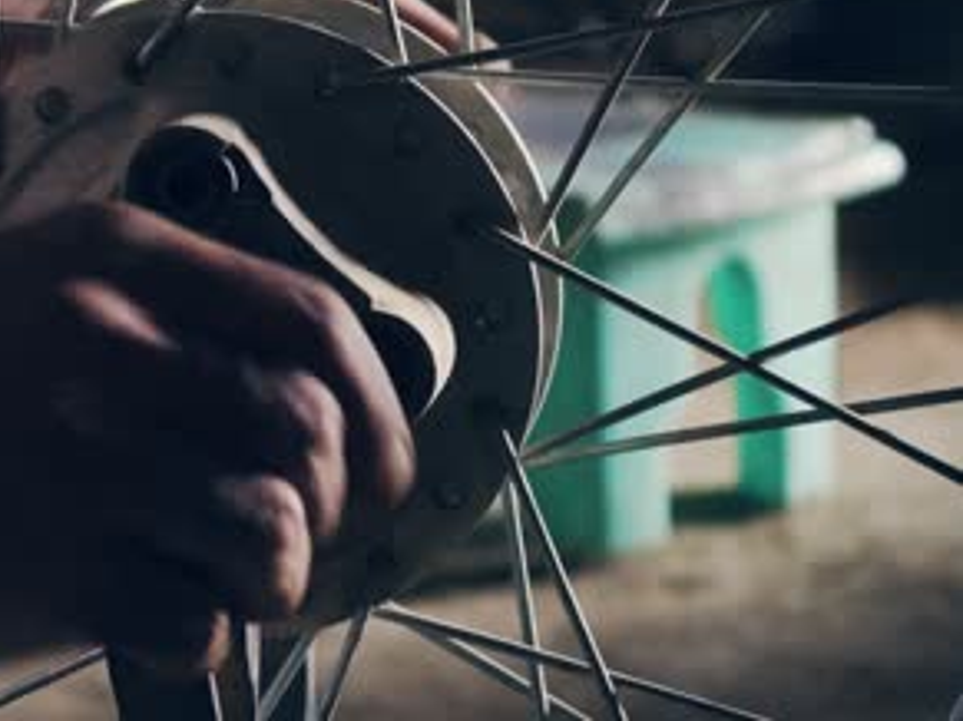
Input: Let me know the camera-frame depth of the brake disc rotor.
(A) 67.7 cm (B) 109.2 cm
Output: (B)
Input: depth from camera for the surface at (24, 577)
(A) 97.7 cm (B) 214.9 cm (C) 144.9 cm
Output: (A)
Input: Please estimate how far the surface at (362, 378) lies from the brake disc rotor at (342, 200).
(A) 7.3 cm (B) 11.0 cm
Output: (B)
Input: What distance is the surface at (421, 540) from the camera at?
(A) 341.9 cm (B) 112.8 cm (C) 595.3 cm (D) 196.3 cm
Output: (B)
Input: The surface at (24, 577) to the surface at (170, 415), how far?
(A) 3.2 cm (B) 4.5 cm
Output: (B)
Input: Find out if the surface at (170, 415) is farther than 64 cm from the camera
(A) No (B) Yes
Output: (B)
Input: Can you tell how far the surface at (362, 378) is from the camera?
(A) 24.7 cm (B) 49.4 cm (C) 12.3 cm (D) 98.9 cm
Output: (D)
